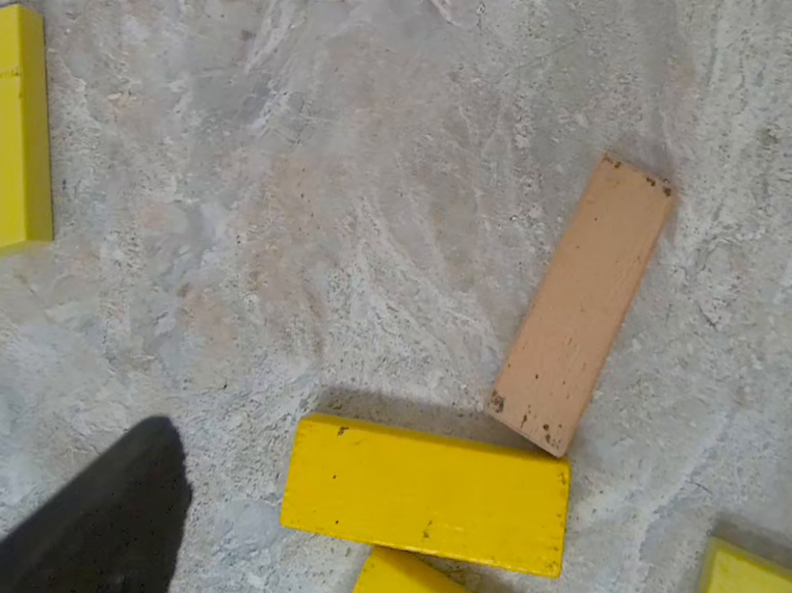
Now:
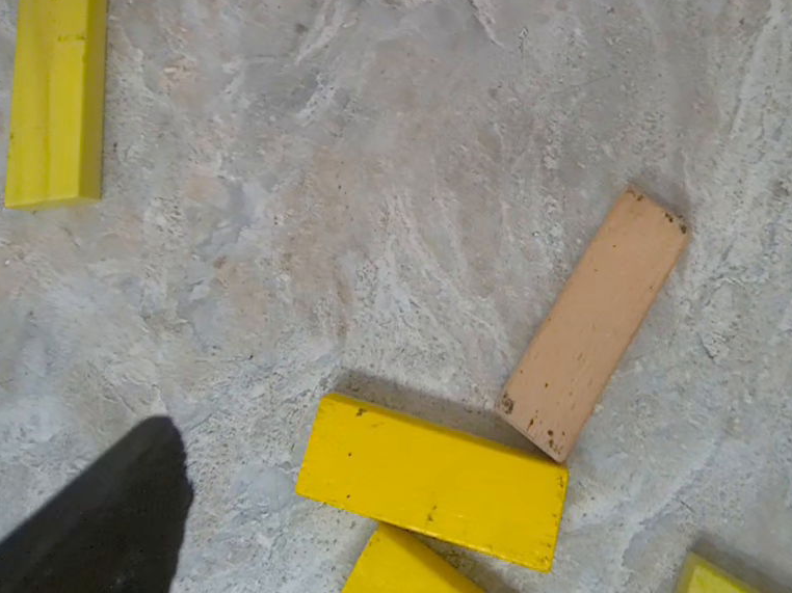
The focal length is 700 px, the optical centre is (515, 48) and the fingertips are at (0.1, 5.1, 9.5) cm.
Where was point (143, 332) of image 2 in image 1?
[110, 375]
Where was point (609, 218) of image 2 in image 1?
[588, 191]
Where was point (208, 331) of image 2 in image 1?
[177, 365]
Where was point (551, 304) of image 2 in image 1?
[535, 290]
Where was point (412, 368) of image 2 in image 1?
[396, 376]
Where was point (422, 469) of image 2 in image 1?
[413, 484]
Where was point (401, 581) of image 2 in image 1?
out of view
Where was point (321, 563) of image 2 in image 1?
out of view
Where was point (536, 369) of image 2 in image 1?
[525, 360]
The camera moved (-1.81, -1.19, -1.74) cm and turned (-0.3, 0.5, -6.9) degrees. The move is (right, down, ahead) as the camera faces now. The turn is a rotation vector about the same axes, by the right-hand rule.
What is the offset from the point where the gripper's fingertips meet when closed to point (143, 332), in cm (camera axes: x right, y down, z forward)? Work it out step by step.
Match in image 1: (110, 375)
Lens distortion: small
Without the rotation = (110, 375) rotated by (0.3, -0.5, 6.9) degrees = (66, 321)
Disparity in x = 66 - 143 = -77 px
Pixels from centre = 66 - 515 = -449 px
Depth = (focal length · move right - pixels from centre · move ahead) / disparity = (700 · (-1.81) - (-449) · (-1.74)) / (-77) = (-1267 - 781.26) / (-77) = -2048.26 / (-77) = 26.6 cm
Right of the camera ≈ -14.1 cm
Down from the camera ≈ 10.0 cm
Offset = (right, down, depth) - fingertips = (-14.1, 10.0, 26.6) - (0.1, 5.1, 9.5) = (-14.2, 4.9, 17.1) cm
Between the fingers? no
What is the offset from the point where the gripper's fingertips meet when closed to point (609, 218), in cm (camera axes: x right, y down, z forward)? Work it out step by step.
Match in image 1: (588, 191)
Lens distortion: small
Without the rotation = (588, 191) rotated by (0.3, -0.5, 6.9) degrees = (564, 194)
Disparity in x = 564 - 609 = -45 px
Pixels from centre = 564 - 515 = 49 px
Depth = (focal length · move right - pixels from centre · move ahead) / disparity = (700 · (-1.81) - 49 · (-1.74)) / (-45) = (-1267 - (-85.26)) / (-45) = -1181.74 / (-45) = 26.3 cm
Right of the camera ≈ 3.5 cm
Down from the camera ≈ 5.9 cm
Offset = (right, down, depth) - fingertips = (3.5, 5.9, 26.3) - (0.1, 5.1, 9.5) = (3.4, 0.8, 16.8) cm
Between the fingers? no
